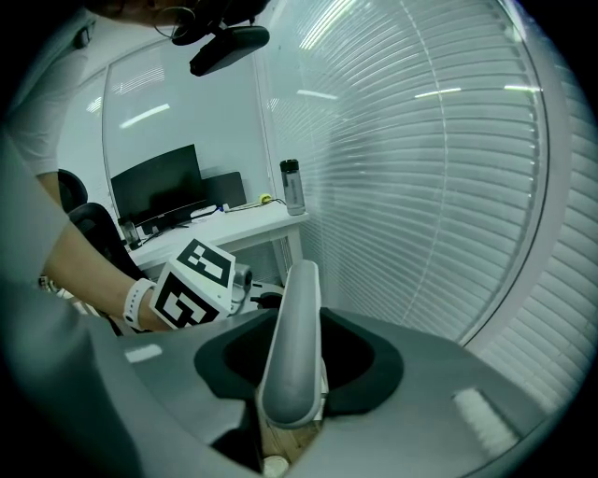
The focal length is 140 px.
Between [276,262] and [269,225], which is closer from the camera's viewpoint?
[269,225]

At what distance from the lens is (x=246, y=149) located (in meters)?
0.851

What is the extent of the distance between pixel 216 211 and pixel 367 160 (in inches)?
32.91

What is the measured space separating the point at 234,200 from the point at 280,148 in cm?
45.7

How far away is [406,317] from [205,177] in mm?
1240

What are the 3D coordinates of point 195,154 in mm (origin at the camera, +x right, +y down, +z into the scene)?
(-610, -504, 630)

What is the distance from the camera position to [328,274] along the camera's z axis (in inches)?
26.20

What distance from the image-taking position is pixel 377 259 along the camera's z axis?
0.355 m

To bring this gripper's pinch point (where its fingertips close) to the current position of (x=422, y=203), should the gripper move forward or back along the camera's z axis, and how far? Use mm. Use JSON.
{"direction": "forward", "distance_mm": 103}

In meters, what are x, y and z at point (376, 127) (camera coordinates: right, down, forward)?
(0.160, -0.244, 0.233)

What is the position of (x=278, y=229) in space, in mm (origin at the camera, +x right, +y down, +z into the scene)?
(-85, -46, 534)

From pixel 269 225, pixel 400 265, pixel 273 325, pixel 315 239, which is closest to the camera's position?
pixel 273 325

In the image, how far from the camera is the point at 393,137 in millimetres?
211

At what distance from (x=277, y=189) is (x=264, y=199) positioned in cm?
15.5

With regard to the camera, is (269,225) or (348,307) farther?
(348,307)

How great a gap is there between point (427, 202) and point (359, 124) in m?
0.234

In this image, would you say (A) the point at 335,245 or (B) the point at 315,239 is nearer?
(A) the point at 335,245

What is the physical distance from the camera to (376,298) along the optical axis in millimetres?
396

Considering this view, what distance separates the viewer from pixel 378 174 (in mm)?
277

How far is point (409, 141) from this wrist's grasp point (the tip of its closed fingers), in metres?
0.321

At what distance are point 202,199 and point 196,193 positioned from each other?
0.158 ft

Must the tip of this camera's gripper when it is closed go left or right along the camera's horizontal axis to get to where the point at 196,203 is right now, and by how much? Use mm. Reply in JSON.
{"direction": "left", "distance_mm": 632}

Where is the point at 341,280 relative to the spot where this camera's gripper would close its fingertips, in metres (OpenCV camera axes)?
(0.176, 0.112, 0.462)

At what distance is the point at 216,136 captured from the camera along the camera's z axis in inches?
28.92

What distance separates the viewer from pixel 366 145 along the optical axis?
10.76 inches

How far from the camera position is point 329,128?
1.158 feet

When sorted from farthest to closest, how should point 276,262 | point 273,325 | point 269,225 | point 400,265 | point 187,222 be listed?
point 276,262 > point 187,222 > point 269,225 > point 400,265 > point 273,325
